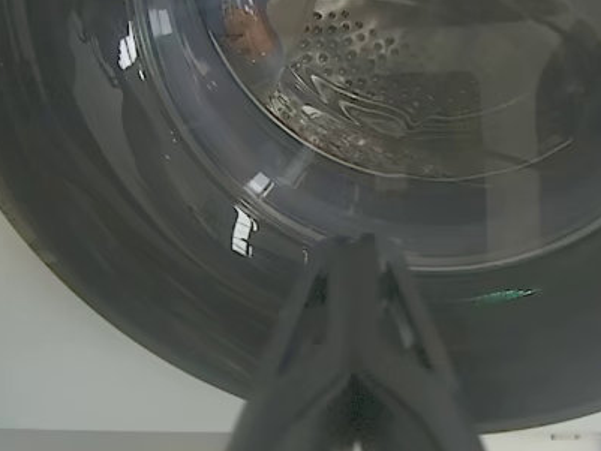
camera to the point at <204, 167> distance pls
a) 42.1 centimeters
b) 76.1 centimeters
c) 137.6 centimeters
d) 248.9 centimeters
a
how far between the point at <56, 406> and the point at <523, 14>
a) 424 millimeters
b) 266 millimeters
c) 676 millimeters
a
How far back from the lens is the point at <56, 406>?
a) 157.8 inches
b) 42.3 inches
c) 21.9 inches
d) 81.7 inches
c
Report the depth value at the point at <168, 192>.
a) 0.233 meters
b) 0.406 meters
b
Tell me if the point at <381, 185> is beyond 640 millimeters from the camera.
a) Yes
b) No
b
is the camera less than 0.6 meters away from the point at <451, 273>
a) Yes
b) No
a
